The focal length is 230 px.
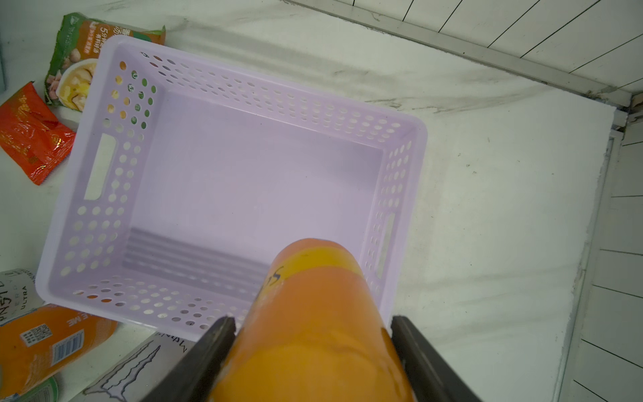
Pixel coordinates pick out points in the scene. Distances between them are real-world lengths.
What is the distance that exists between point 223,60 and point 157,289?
0.945 ft

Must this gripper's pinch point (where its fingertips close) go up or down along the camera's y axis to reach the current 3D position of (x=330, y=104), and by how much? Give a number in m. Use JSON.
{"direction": "up", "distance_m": 0.145}

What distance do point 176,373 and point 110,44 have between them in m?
0.30

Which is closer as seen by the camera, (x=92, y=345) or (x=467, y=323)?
(x=92, y=345)

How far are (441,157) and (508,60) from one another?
0.540 feet

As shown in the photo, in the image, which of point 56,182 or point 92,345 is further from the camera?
point 56,182

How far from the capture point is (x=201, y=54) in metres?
0.31

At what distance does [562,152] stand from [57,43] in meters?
0.70

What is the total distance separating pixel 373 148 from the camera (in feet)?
1.00

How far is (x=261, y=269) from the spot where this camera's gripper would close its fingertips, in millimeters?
214

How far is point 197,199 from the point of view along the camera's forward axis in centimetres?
29.7

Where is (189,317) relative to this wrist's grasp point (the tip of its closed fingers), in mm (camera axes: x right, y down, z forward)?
(-133, 64, 143)

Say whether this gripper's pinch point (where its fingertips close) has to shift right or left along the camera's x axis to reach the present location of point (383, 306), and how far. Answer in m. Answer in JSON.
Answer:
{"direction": "right", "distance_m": 0.067}

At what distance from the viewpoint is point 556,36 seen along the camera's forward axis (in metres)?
0.28

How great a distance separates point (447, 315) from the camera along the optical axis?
0.30 metres

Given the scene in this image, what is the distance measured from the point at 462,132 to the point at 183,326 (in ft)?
1.33

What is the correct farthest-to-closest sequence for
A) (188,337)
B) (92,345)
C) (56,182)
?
1. (56,182)
2. (92,345)
3. (188,337)

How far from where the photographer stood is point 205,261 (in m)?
0.29

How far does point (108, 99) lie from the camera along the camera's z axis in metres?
0.23

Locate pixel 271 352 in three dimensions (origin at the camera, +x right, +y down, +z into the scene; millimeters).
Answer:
(-11, 38, 60)

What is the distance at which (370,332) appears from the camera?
7.3cm

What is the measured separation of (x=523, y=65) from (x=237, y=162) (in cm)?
42.2

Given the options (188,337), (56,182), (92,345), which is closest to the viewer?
(188,337)

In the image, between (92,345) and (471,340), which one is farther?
(471,340)

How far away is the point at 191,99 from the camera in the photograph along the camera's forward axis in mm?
300

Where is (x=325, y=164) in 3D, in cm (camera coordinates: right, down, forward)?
(1.6, -4.6, 30.4)

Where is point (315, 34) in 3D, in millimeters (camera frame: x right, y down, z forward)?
(3, -220, 318)
